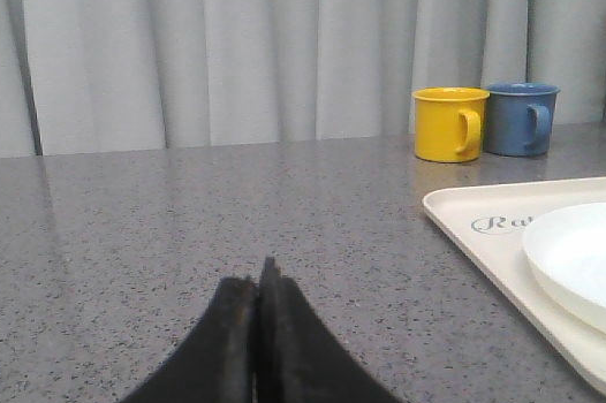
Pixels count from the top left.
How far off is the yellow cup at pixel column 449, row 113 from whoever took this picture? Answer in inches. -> about 22.5 in
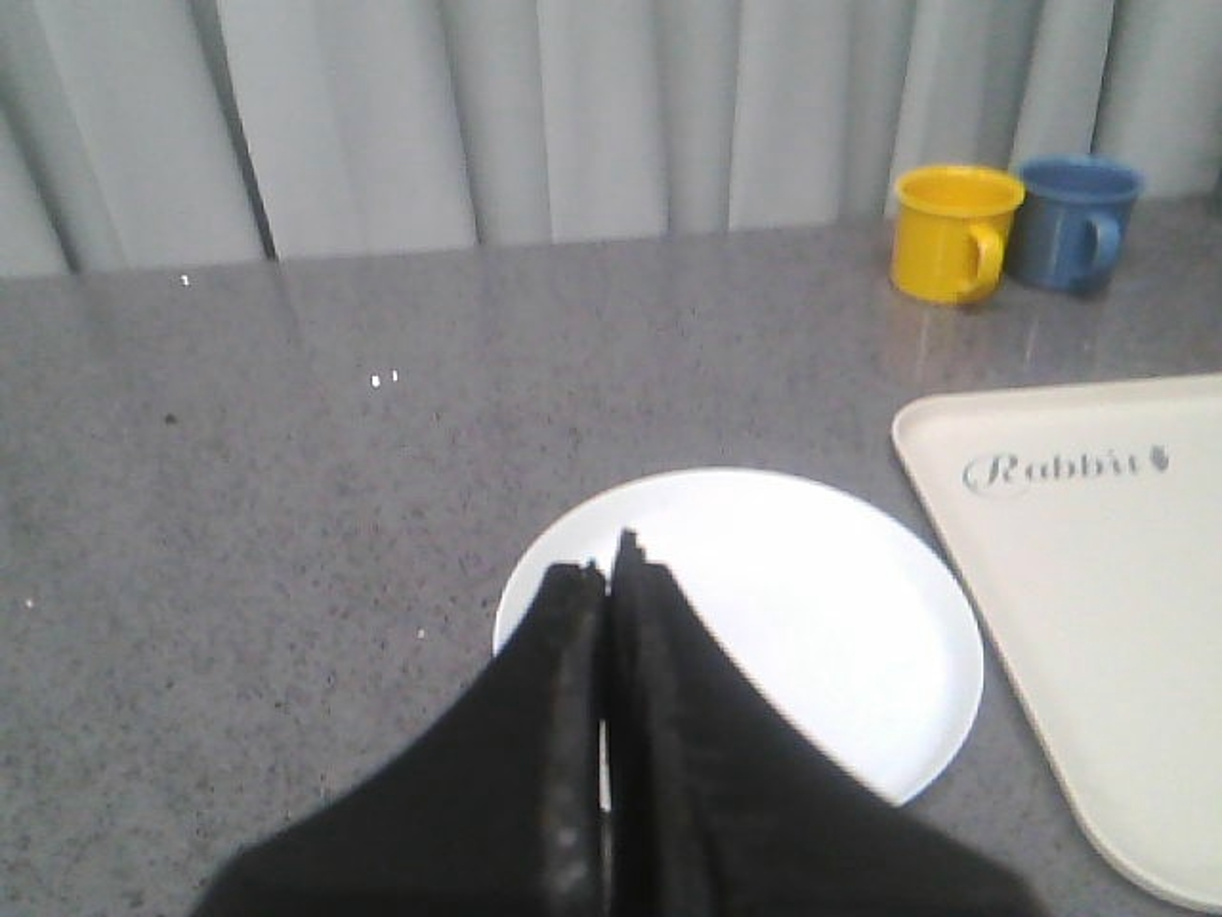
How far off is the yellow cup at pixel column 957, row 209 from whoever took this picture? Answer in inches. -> about 22.0 in
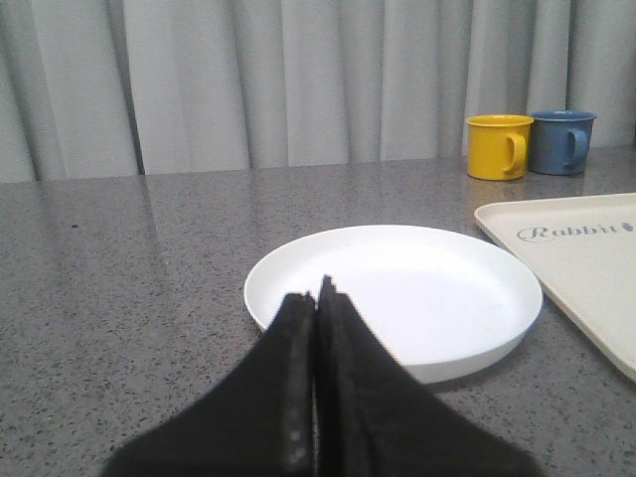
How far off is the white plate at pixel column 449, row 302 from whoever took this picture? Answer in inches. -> about 12.8 in
